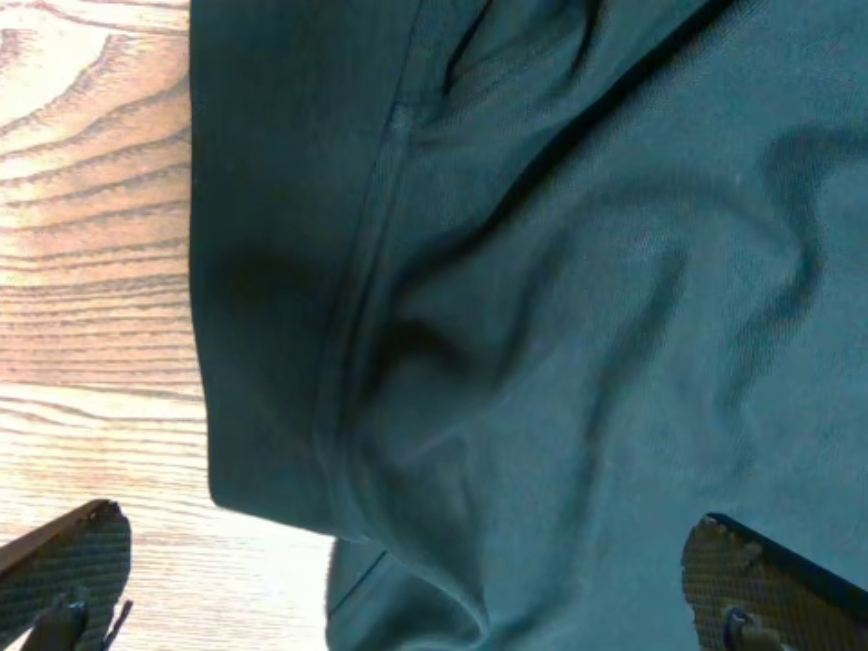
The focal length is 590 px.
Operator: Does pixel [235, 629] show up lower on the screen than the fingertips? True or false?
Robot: true
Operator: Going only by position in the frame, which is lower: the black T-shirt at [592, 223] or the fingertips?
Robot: the fingertips
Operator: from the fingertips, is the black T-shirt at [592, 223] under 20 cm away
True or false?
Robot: true
